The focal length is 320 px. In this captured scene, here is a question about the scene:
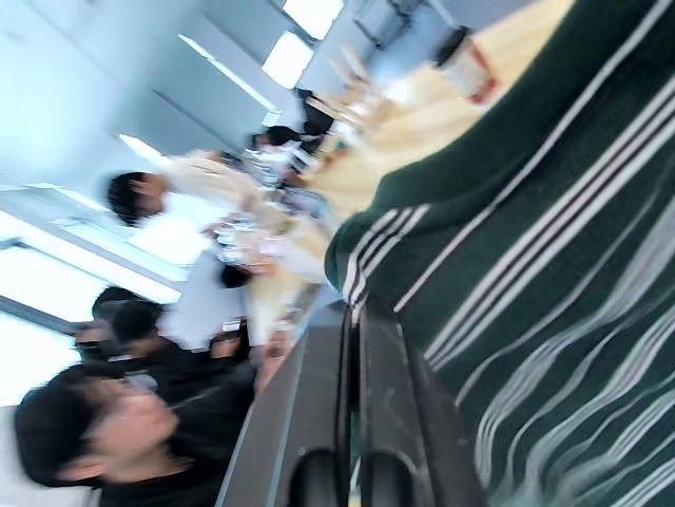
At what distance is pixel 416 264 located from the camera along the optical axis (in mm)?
104

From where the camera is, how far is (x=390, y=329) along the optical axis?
0.078m

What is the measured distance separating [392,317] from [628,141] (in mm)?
94

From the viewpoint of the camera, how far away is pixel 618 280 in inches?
4.28

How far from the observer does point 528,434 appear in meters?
0.134

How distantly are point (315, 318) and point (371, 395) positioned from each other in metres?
0.026

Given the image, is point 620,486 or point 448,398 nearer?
point 448,398

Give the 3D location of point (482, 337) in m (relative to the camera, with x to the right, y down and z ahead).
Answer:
(0.046, 0.021, 0.108)

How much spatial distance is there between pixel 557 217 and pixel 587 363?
0.065 m

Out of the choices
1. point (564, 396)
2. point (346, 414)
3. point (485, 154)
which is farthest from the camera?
point (564, 396)

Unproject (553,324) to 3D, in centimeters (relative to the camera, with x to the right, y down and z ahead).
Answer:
(7.2, 1.7, 11.1)

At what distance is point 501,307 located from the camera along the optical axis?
0.105 meters

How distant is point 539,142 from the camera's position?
0.302 feet

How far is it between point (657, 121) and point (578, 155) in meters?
0.037

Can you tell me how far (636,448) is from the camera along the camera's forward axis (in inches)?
5.55

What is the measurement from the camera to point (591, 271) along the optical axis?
0.105 metres

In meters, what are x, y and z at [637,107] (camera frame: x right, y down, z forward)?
(0.093, -0.054, 0.100)

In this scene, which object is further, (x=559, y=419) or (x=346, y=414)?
(x=559, y=419)

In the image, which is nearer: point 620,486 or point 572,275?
point 572,275

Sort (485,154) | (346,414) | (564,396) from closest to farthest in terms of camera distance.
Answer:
1. (346,414)
2. (485,154)
3. (564,396)

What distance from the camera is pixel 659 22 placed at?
0.092 meters

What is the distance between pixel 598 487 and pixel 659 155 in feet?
0.480

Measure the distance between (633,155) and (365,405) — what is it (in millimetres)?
114
